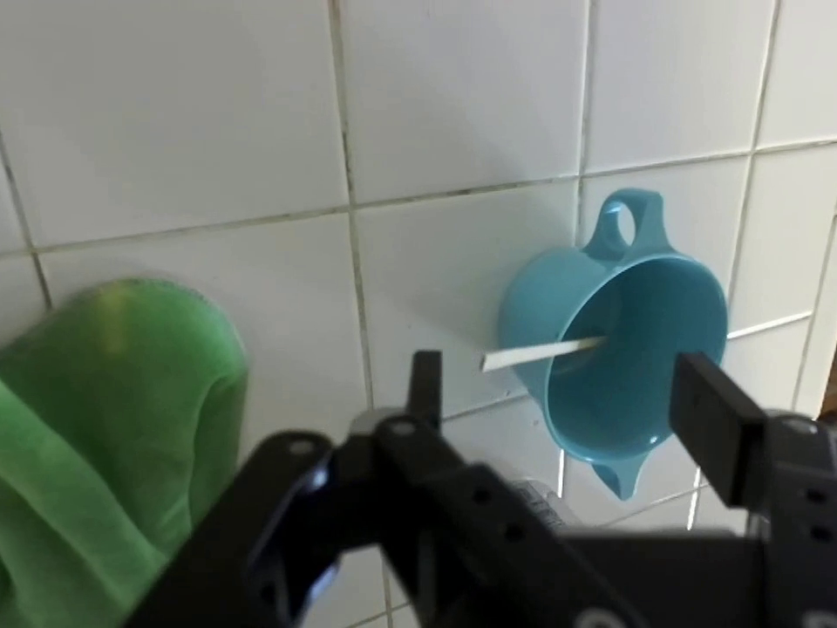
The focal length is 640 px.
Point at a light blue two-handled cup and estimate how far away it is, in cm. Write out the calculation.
Position in the image: (630, 293)
Endpoints: (543, 410), (709, 271)
Apparent size = √((709 − 543)² + (410 − 271)²) = 217 px
Actual size ≈ 9.9 cm
Depth = focal length × actual size ÷ apparent size = 640 × 9.9 ÷ 217 = 29.2 cm
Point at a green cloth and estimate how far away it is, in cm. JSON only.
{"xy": [61, 459], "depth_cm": 21.0}
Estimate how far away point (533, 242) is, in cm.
30.0
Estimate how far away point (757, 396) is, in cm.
42.1
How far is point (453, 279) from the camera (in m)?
0.29
